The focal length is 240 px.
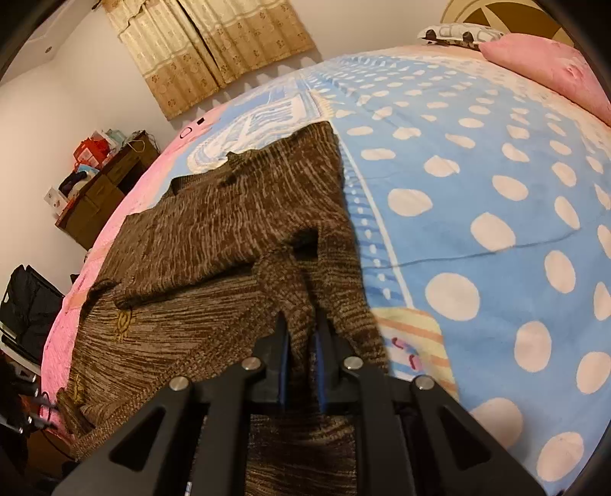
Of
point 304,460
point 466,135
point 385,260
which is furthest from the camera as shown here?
point 466,135

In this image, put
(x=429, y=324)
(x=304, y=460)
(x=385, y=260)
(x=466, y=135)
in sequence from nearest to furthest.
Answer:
(x=304, y=460) → (x=429, y=324) → (x=385, y=260) → (x=466, y=135)

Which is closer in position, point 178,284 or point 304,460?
point 304,460

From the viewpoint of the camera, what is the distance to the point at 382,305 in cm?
11.4

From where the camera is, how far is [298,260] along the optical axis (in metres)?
0.15

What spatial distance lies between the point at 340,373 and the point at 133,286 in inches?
8.77

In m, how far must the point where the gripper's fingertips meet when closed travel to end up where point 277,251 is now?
0.04

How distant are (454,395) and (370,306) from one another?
0.06m

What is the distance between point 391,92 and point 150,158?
2.31 m

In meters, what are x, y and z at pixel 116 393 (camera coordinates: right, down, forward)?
(-0.167, 0.123, 0.144)

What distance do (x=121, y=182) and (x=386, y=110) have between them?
7.030 feet

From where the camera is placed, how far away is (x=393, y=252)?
0.422 ft

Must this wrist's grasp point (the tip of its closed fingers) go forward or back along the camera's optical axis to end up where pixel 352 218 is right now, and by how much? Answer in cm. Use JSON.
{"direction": "forward", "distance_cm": 2.8}

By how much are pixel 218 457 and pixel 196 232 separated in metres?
0.20

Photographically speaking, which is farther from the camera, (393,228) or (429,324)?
(393,228)

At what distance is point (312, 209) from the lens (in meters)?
0.15

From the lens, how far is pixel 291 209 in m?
0.16

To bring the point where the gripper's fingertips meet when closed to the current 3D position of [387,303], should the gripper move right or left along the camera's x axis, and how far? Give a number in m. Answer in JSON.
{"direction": "right", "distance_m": 0.045}

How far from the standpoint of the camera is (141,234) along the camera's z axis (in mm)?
281

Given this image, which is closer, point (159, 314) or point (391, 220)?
point (391, 220)

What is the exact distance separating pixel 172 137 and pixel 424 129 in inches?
97.61

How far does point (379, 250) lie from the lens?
0.438 ft

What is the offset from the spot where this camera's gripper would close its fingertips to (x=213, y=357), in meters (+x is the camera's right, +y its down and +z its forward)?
(-0.052, 0.022, 0.001)

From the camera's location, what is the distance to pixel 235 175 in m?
0.24

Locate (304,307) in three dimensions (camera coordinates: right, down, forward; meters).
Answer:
(0.004, 0.020, 0.104)

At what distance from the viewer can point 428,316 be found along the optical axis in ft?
0.33

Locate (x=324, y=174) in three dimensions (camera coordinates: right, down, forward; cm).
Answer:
(2.1, -6.7, 17.2)
